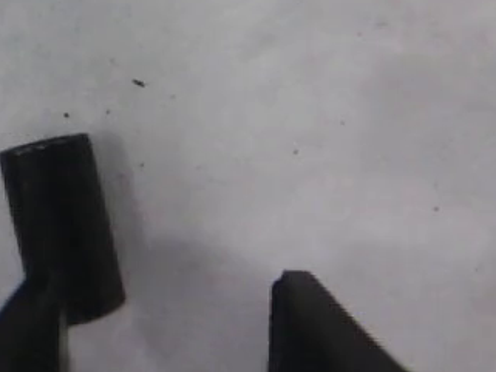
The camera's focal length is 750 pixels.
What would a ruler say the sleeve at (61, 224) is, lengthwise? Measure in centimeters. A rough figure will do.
Around 4 cm, longest side.

